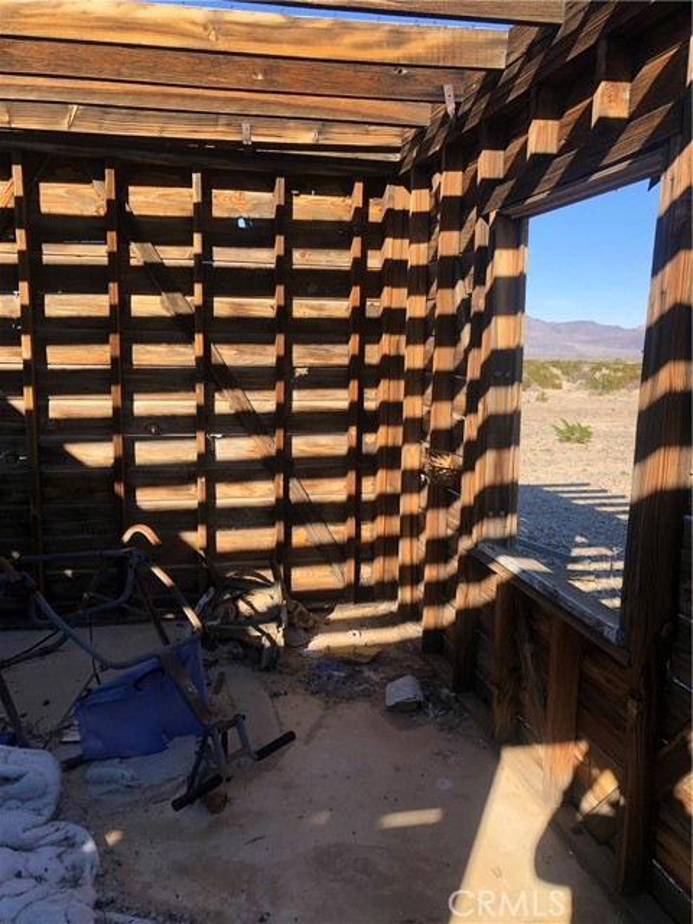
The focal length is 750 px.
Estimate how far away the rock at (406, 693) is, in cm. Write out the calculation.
Opposite edges: (384, 693), (423, 693)
True size ≈ 15.7 cm
Size in pixels = 423 - 384 = 39 px
Distance from the camera = focal length · true size / size in pixels = 750 · 15.7 / 39 = 301.9 cm
